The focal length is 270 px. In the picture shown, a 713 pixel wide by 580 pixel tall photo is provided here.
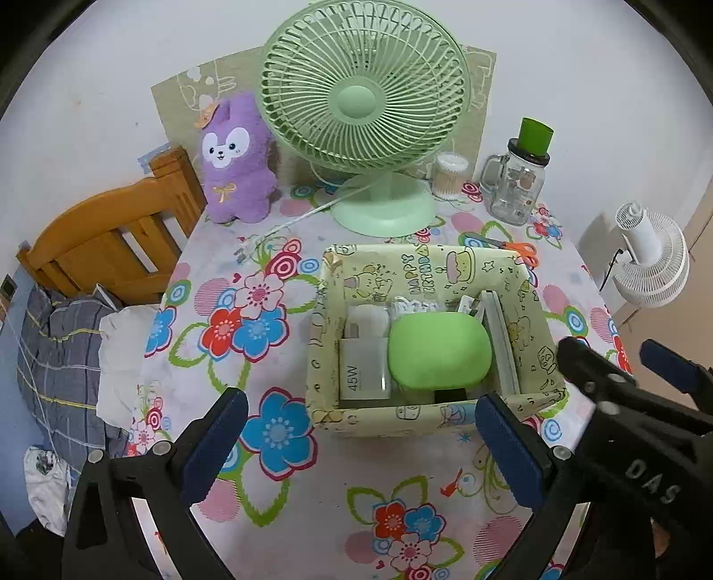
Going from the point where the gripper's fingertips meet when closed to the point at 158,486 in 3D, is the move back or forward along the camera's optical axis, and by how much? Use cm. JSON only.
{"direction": "back", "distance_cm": 8.3}

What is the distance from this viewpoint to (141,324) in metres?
0.389

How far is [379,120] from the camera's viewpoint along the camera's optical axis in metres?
0.209

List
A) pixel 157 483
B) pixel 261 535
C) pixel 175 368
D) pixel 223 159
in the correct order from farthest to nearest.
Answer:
pixel 223 159
pixel 175 368
pixel 261 535
pixel 157 483

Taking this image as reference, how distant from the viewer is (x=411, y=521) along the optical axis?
197mm

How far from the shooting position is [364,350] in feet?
0.796

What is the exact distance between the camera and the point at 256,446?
0.785 feet

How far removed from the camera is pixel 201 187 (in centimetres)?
44.9

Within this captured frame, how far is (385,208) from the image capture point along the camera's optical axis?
1.297ft

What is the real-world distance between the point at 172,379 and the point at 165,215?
429 millimetres

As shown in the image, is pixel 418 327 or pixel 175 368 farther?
pixel 175 368

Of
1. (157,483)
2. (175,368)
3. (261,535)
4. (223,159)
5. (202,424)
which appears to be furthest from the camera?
(223,159)

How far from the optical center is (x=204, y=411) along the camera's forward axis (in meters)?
0.257

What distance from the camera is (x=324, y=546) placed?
18.5cm

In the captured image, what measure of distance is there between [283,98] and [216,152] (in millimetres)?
204

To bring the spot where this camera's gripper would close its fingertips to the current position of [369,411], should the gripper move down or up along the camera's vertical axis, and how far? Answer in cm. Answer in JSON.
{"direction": "down", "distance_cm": 2.8}

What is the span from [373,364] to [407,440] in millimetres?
84

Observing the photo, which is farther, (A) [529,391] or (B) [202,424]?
(A) [529,391]

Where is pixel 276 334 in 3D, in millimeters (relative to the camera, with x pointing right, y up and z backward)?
(-97, -26, -309)

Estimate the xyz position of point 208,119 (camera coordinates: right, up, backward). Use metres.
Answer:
(-0.243, 0.310, -0.308)

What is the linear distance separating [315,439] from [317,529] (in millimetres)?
94

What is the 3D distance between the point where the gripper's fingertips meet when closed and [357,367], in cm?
11.0

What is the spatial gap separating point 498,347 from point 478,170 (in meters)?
0.409

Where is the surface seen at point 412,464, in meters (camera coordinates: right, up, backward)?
(0.050, -0.144, -0.228)

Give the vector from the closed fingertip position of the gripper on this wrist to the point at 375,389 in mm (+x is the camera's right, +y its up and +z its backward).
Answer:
(14, -33, -103)

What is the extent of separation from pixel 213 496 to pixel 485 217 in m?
0.553
